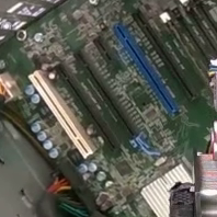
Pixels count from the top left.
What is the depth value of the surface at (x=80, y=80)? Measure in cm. 39.0
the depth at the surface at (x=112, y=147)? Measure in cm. 38.0
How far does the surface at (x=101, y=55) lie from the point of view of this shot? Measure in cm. 37.8
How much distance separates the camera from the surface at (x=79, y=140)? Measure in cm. 38.4
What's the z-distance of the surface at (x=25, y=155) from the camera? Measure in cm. 38.8
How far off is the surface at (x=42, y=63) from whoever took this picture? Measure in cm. 39.4
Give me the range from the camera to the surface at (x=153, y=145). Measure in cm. 38.4
